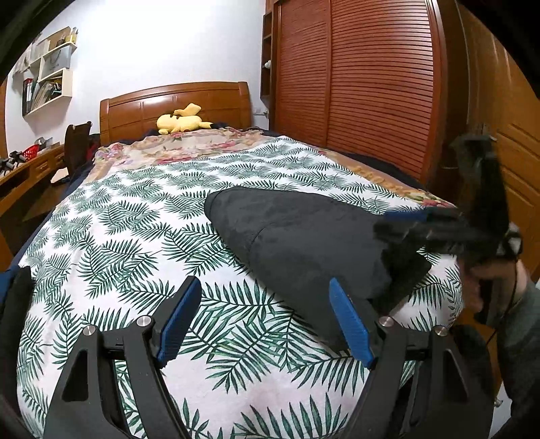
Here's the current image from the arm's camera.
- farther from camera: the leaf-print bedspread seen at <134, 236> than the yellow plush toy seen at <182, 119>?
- nope
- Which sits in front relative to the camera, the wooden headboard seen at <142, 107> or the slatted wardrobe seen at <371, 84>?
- The slatted wardrobe is nearer.
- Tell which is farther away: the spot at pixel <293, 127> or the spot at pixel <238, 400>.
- Farther: the spot at pixel <293, 127>
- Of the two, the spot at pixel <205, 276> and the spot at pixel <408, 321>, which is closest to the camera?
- The nearer one is the spot at pixel <408, 321>.
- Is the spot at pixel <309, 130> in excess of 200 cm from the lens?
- nope
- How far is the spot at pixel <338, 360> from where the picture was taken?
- Estimated at 18.8 cm.
